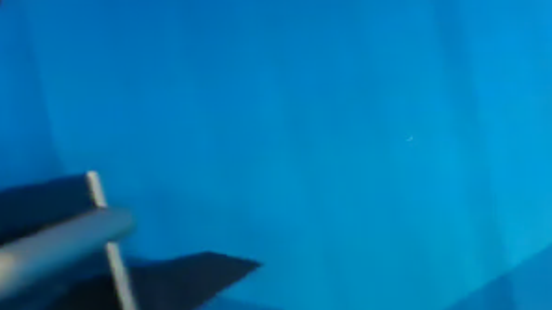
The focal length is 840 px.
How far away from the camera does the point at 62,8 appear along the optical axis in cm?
42.9

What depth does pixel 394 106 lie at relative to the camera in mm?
413

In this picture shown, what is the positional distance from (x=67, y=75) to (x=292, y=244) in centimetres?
14.5

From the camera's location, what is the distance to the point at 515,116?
1.333ft

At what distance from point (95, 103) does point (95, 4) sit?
0.05 meters

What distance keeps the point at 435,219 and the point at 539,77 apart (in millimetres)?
82

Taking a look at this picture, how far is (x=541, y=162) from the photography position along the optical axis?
40.6 centimetres

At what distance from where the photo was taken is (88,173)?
1.399 feet

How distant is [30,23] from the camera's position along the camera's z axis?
432mm

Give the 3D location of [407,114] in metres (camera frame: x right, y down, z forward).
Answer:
(0.064, -0.020, 0.412)

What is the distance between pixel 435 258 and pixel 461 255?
0.01 m

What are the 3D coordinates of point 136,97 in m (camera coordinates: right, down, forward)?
(-0.071, -0.029, 0.428)

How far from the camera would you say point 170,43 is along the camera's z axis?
42.4 cm

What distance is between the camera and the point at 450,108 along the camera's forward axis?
410 mm

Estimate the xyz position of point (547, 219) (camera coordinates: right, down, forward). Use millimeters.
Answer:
(129, 31, 407)

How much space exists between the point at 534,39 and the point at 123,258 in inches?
9.01

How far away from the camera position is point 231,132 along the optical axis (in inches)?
16.65

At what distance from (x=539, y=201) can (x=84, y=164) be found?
0.23 meters
